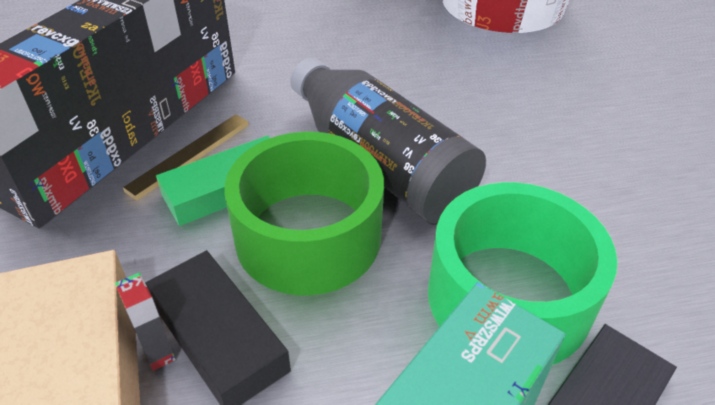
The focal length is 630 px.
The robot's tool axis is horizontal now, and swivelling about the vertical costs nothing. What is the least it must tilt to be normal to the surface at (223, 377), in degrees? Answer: 90
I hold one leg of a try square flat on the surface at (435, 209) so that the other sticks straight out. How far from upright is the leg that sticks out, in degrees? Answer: 90
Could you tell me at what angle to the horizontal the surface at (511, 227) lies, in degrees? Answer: 90
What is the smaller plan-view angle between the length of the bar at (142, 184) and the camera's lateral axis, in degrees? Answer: 52
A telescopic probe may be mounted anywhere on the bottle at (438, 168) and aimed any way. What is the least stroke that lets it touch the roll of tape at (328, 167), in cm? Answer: 0.8
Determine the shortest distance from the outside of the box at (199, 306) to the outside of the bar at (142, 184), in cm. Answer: 8.5
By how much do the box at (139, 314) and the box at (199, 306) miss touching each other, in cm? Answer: 0.4
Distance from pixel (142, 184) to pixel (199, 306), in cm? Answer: 12.9
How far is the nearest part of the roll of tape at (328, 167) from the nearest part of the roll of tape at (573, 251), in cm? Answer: 3.5
